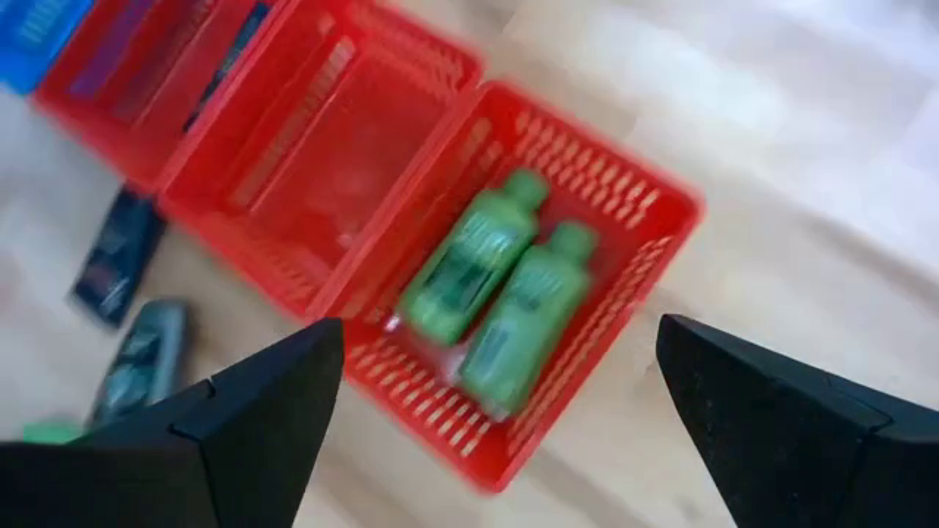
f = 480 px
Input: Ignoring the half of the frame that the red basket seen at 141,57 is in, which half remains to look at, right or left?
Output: right
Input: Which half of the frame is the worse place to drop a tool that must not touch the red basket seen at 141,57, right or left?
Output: left
